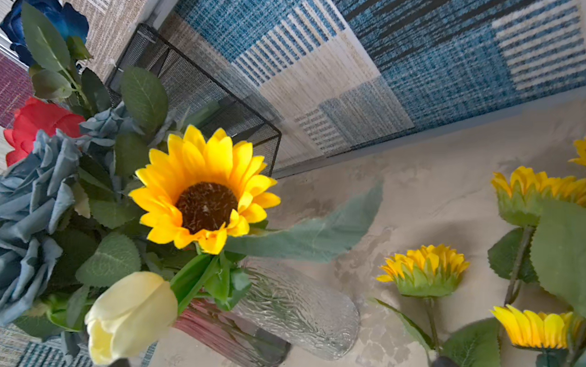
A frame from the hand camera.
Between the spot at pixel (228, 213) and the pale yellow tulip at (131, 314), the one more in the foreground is the pale yellow tulip at (131, 314).
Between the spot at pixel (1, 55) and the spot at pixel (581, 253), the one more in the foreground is the spot at pixel (581, 253).
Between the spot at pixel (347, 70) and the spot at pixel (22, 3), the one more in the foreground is the spot at pixel (22, 3).
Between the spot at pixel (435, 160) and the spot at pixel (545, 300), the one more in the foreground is the spot at pixel (545, 300).
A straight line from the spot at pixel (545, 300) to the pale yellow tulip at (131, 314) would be 347 mm long.
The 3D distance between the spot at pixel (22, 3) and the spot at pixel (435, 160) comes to 502 mm.
